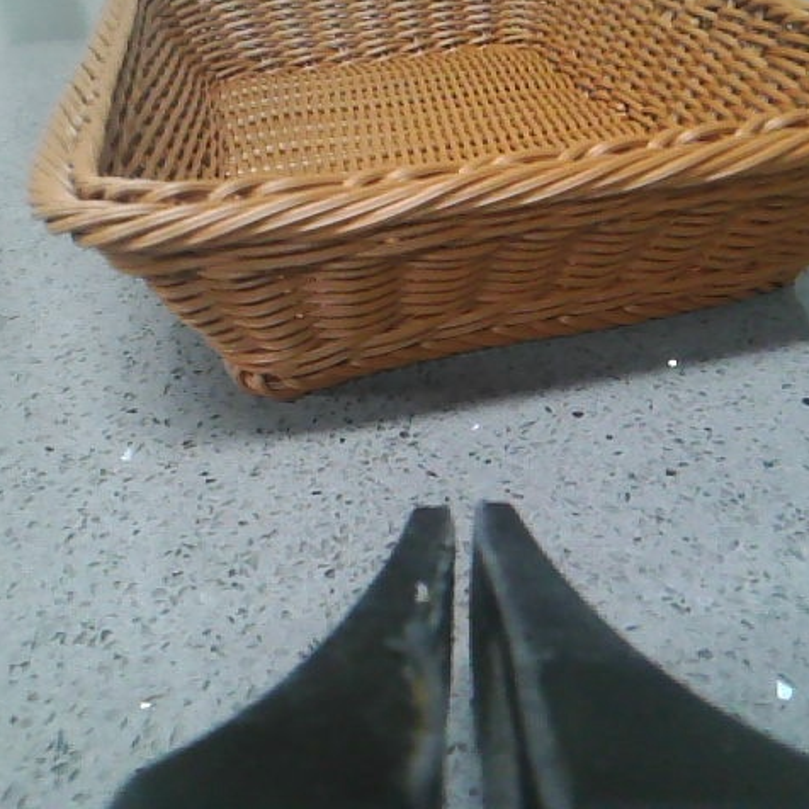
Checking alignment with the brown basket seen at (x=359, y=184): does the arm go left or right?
Left, that's it.
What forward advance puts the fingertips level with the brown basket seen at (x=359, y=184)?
Estimated 7.8cm.
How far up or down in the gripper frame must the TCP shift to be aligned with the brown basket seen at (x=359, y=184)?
Move 4.6cm up.
